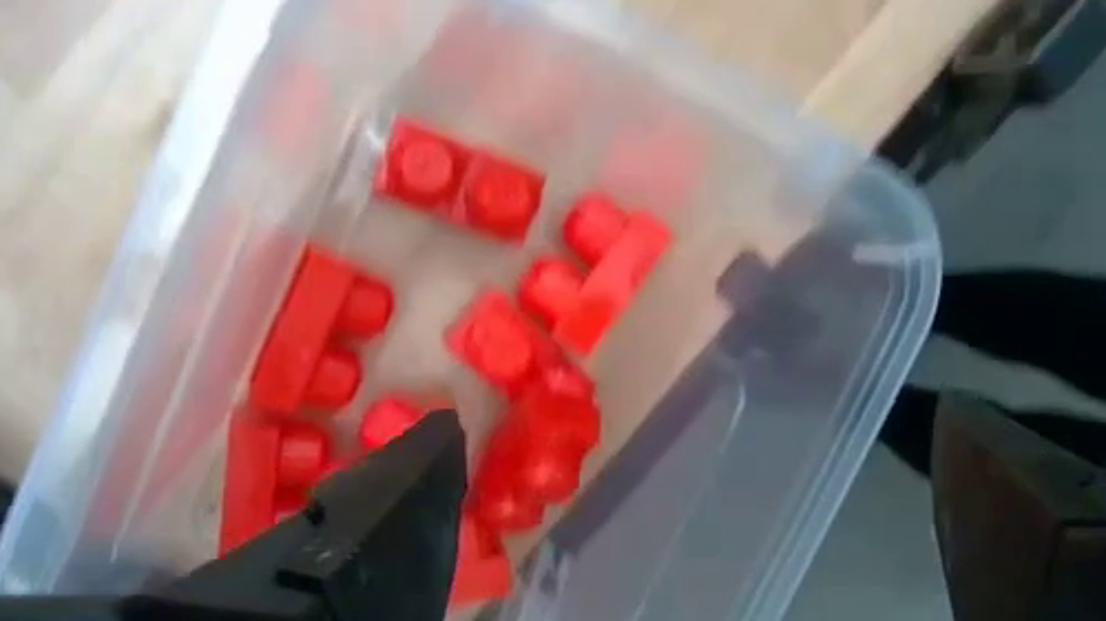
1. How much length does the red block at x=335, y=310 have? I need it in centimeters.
about 6.0 cm
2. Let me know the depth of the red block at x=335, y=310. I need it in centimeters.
about 27.0 cm
